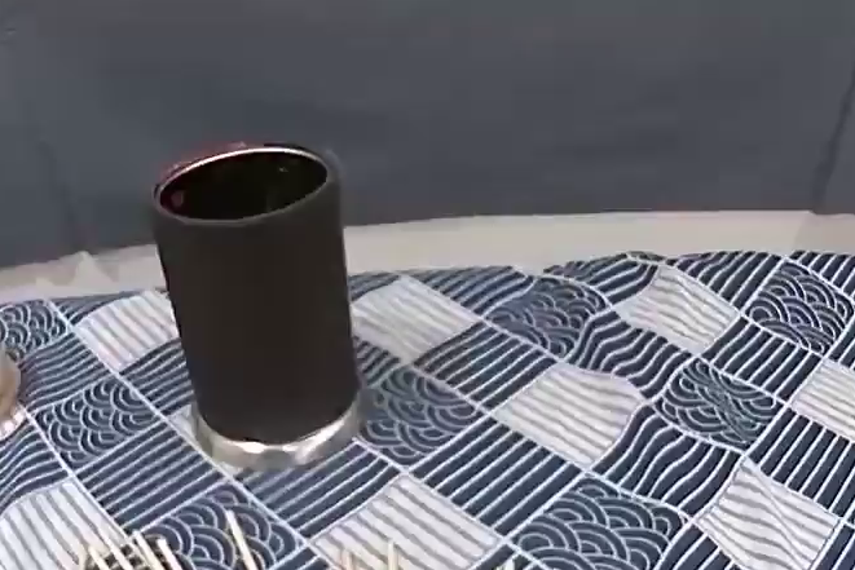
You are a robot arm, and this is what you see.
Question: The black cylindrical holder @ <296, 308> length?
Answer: 19.4 centimetres

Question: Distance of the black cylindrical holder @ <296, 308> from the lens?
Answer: 42.1 centimetres

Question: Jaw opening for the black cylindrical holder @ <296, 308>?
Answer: 9.8 centimetres

